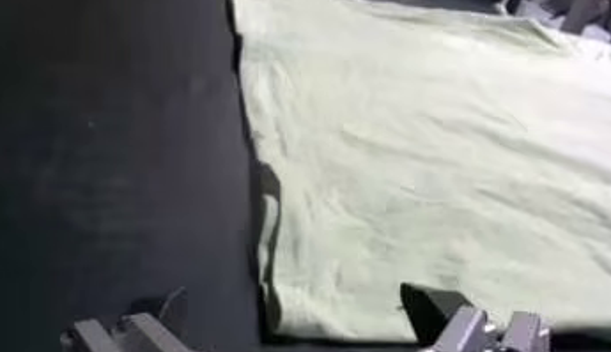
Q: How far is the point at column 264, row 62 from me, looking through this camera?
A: 43.6 cm
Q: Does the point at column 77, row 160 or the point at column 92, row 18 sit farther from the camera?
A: The point at column 92, row 18
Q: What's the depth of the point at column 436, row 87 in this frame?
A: 48.8 cm
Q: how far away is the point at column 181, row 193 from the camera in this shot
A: 29.9 cm
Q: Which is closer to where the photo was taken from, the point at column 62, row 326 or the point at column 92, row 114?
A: The point at column 62, row 326
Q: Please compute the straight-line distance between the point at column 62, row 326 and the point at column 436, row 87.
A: 36.1 cm
